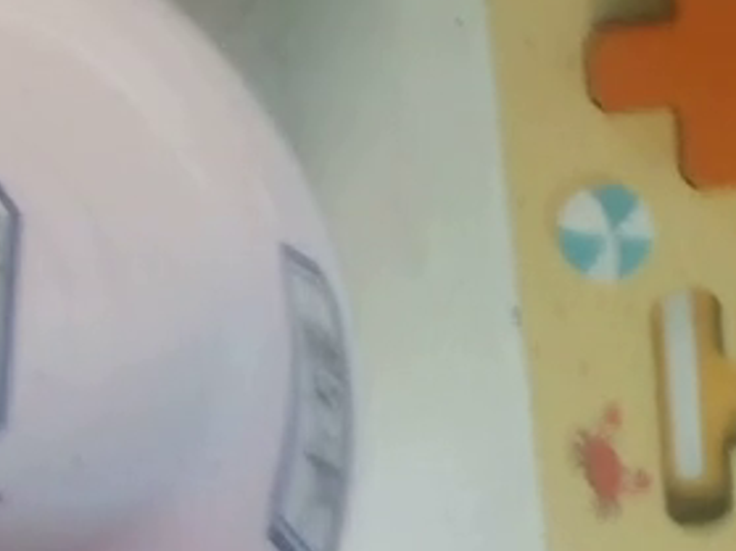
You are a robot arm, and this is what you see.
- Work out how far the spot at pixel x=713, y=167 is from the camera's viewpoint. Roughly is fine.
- 0.22 meters
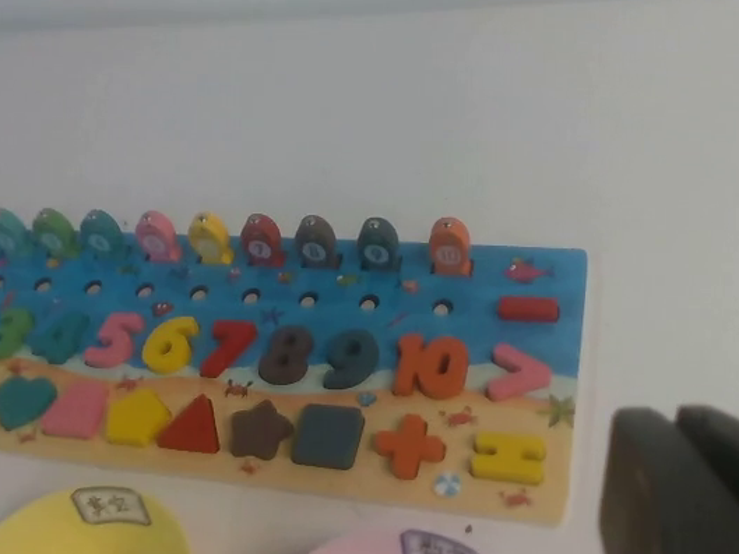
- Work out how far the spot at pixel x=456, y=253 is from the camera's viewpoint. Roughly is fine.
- 0.49 meters
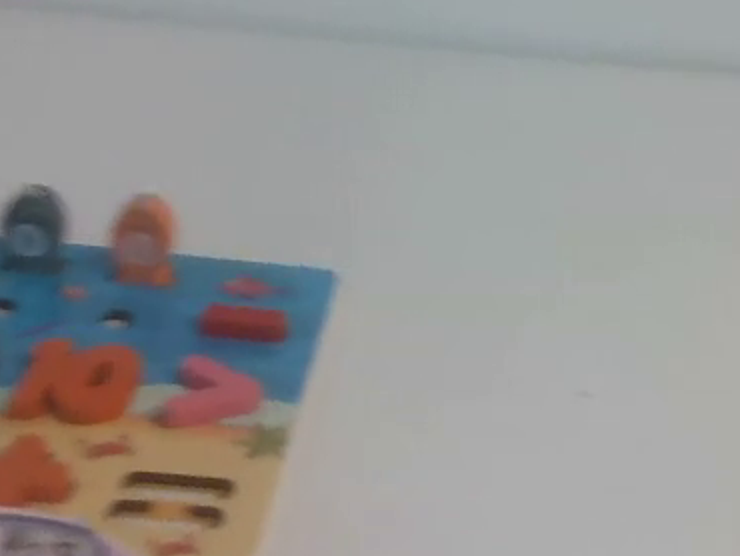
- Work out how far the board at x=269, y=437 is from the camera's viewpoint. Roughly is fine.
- 0.41 meters
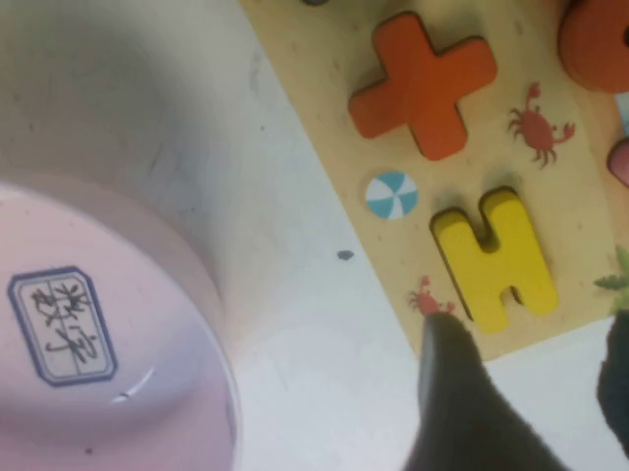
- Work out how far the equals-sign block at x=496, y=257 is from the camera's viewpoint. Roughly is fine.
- 0.16 meters
